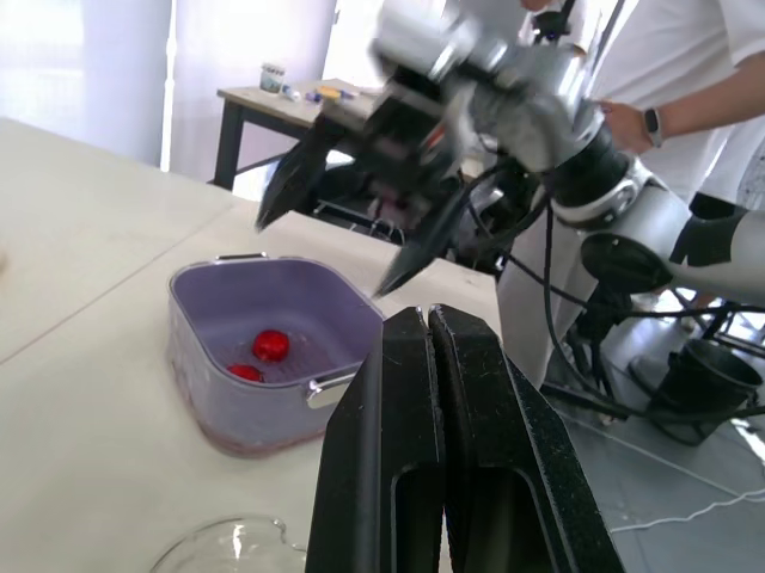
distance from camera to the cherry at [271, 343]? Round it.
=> 15 inches
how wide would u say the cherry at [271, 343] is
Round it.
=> 1 inch
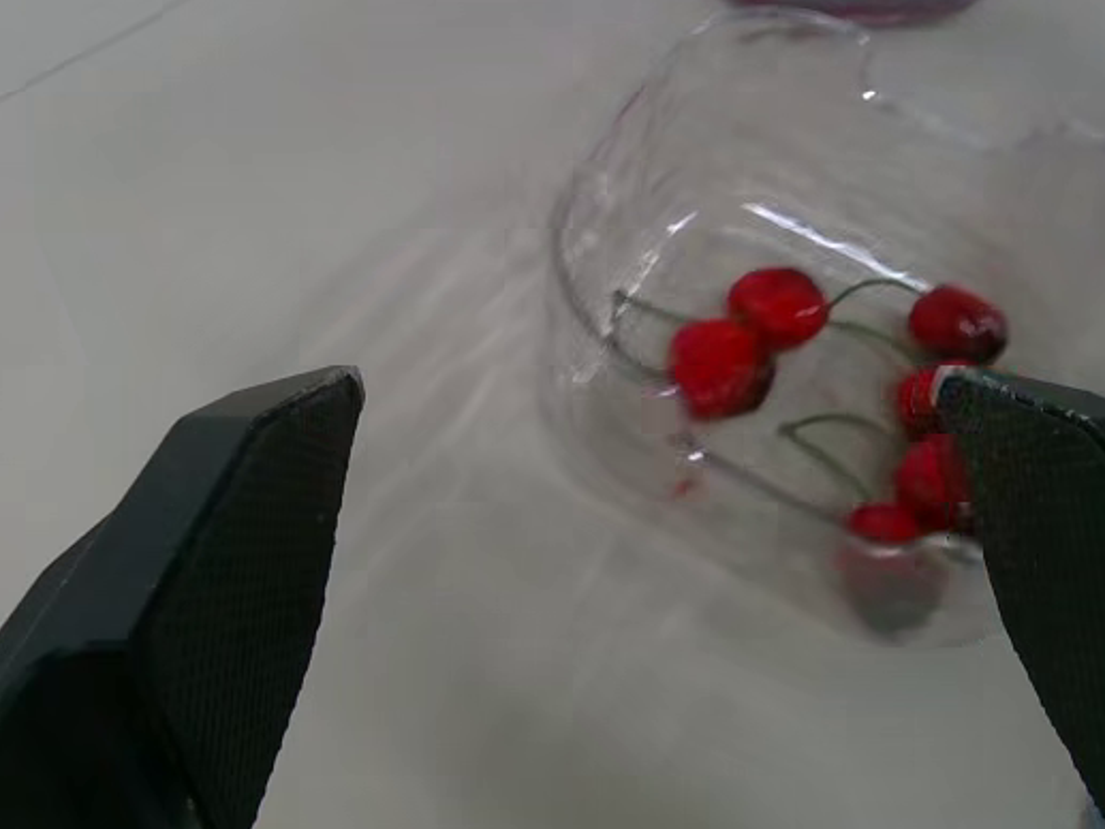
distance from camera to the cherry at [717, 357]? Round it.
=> 10 inches
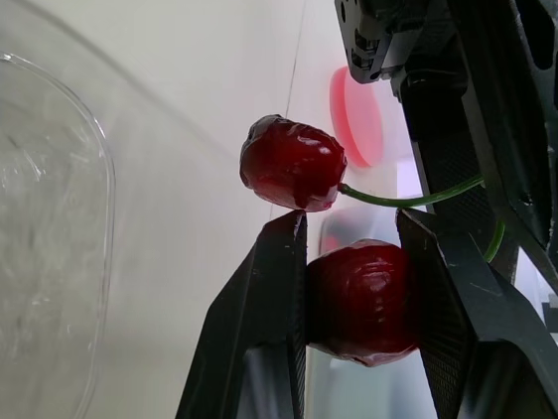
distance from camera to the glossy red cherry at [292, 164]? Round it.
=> 4 inches
